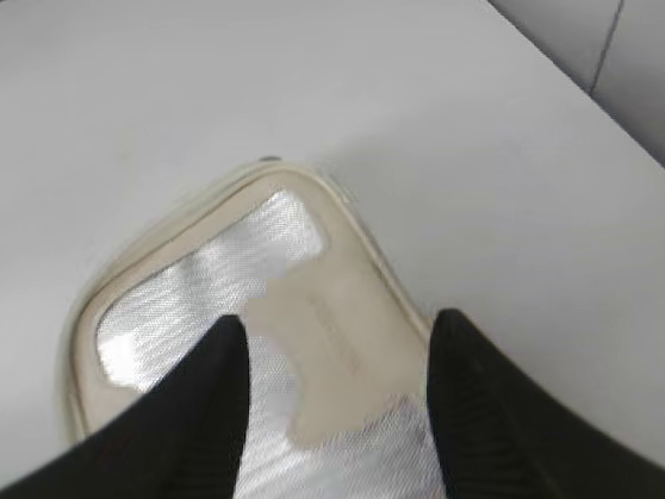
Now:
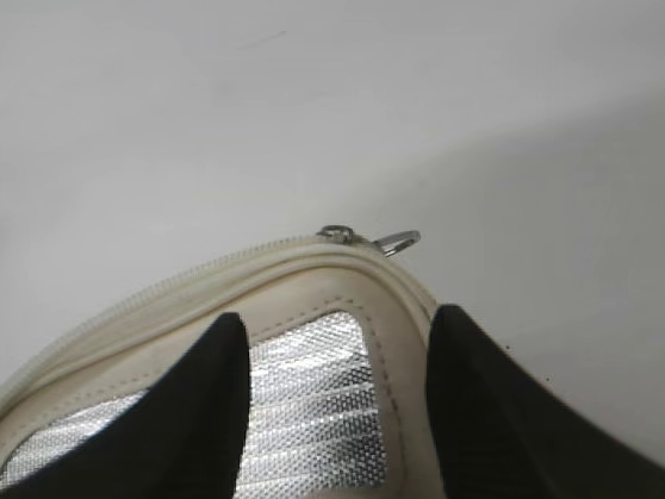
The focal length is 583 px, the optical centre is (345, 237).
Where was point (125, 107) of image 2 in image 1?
[46, 166]
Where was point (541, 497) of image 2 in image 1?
on the gripper
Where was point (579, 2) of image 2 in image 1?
[352, 59]
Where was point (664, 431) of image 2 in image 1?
[447, 259]
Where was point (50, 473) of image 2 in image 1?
on the gripper
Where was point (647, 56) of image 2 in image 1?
[395, 82]
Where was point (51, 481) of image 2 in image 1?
on the gripper
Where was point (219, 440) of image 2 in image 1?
on the gripper
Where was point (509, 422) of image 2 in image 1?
on the gripper
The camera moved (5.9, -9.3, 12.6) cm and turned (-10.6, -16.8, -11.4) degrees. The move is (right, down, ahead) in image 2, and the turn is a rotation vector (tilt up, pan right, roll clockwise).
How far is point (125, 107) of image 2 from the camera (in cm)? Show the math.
Same point in image 1: (46, 166)
Lens distortion: small
Without the rotation = (46, 166) rotated by (10.6, 16.8, 11.4) degrees = (258, 26)
Parallax in x = 258 - 125 = 133 px
Pixels from centre = 258 - 345 = -87 px
Depth = (focal length × move right - pixels from centre × move ahead) / parallax = (583 × 5.9 - (-87) × 12.6) / 133 = (3439.7 - (-1096.2)) / 133 = 4535.9 / 133 = 34.1 cm
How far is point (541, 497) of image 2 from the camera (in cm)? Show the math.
Same point in image 1: it moves with the camera, so can't triangulate
Estimated depth ≈ 6.2 cm
